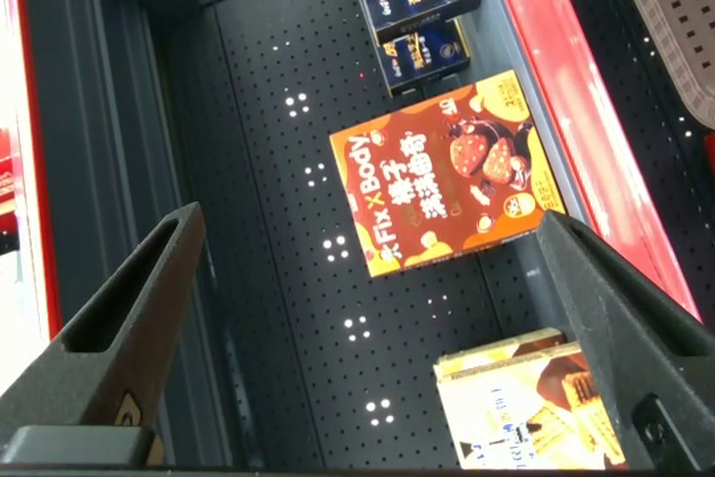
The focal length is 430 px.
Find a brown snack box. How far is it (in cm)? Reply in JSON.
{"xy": [448, 180], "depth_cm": 37.1}
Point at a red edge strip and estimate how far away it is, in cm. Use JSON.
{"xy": [607, 174], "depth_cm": 30.6}
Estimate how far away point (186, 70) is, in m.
0.69
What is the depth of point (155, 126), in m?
0.63
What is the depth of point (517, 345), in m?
0.45
